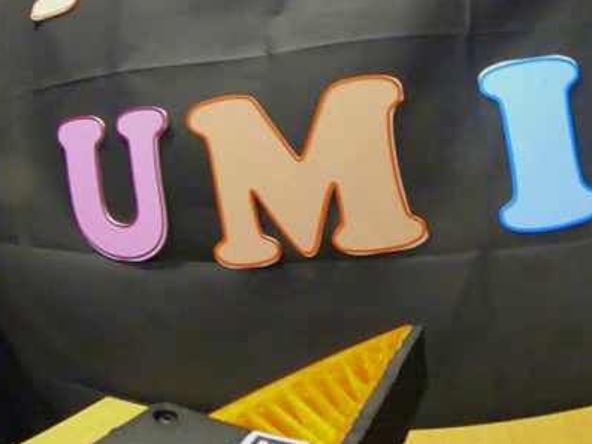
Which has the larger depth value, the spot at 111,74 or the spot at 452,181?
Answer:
spot at 111,74
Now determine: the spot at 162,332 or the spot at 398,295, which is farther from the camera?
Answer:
spot at 162,332
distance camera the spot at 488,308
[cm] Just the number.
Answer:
74.8
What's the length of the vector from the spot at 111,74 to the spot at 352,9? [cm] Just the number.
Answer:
52.7
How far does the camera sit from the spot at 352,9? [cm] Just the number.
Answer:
79.3
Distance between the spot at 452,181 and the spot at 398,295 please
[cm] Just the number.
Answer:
23.0
